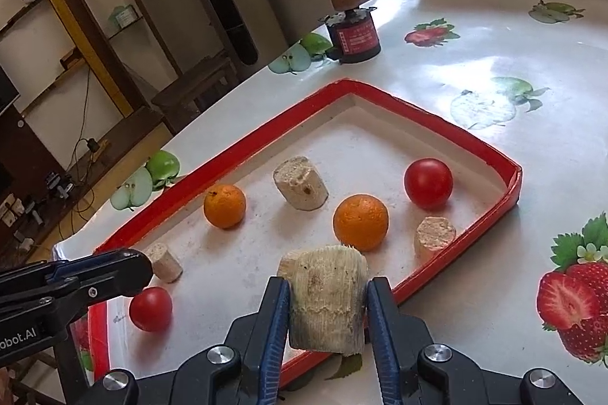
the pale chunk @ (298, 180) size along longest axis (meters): 0.042
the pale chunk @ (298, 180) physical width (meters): 0.030
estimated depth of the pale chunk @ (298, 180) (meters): 0.247
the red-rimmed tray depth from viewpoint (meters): 0.341
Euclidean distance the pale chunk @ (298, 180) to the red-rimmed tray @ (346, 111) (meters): 0.125
